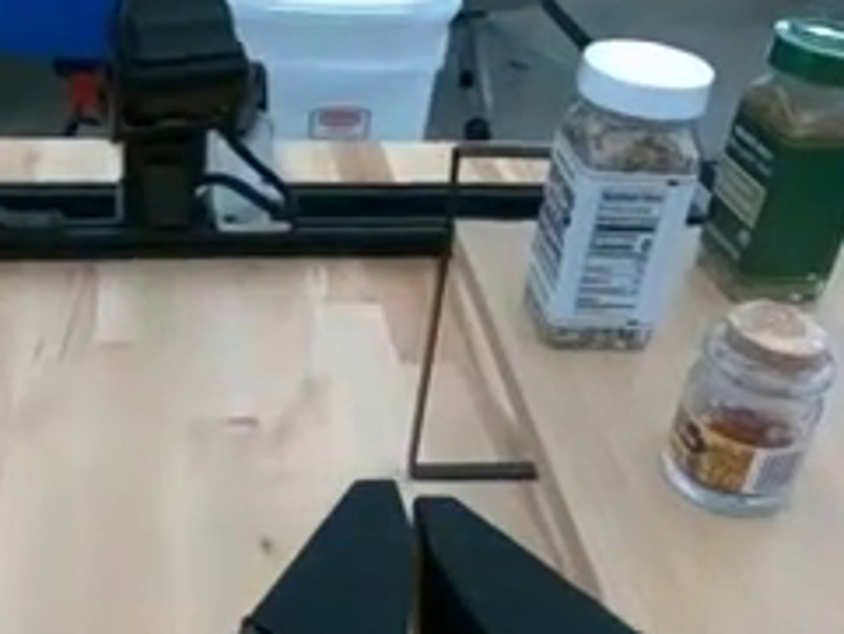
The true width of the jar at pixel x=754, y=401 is 1.6 inches.
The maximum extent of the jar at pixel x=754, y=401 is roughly 2.7 inches.
